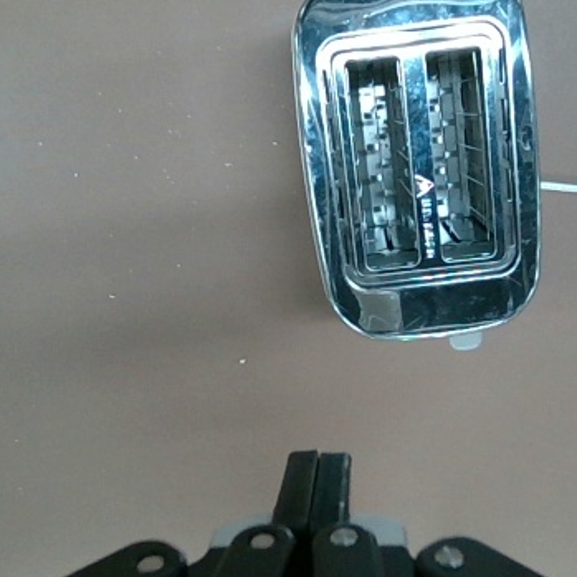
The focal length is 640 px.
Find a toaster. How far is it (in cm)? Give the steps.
Location: (415, 301)
Opposite edges: (303, 161), (536, 135)
Apparent size = sqrt((536 - 303)^2 + (161 - 135)^2) = 234 px
Physical size: about 15.4 cm
Depth = focal length * physical size / apparent size = 640 * 15.4 / 234 = 42.1 cm
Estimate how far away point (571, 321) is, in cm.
63.4
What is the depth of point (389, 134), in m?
0.499
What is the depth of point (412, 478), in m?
0.672
